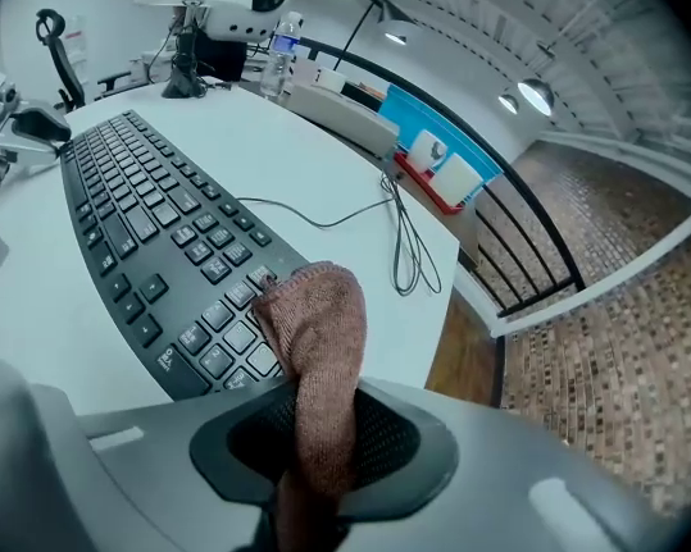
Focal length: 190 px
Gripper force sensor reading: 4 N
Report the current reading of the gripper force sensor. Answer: The gripper force sensor reads 4 N.
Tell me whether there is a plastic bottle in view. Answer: Yes, there is.
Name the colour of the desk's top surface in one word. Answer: White
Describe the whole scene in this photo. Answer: A gripper holds a piece of fabric against a keyboard on a white desk, with a coiled cable lying nearby. A plastic bottle and other items sit towards the far side of the desk. Beyond a dark railing there is a brick-patterned surface, and lamps hang from the ceiling.
am i right that the spot at (376, 255) is further from camera than the cloth at (321, 329) Answer: Yes
Find which of the spot at (455, 377) and the spot at (172, 164) lies farther from the camera. Use a full sentence. Answer: Of the pair the spot at (455, 377) and the spot at (172, 164), the one farther out is the spot at (455, 377).
